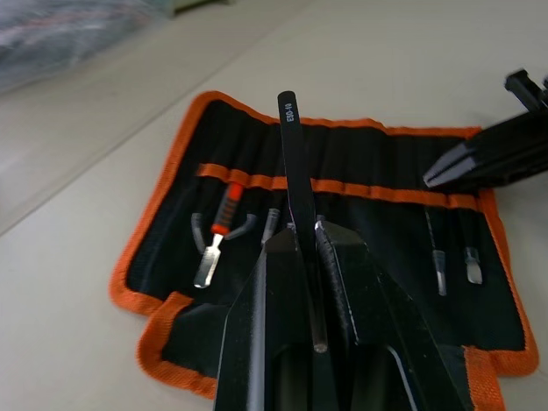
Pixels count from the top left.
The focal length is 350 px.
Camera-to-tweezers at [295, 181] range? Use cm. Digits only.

11.0

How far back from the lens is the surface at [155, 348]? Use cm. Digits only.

15.5

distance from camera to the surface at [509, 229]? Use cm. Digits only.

19.5

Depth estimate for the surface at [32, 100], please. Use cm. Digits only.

29.8

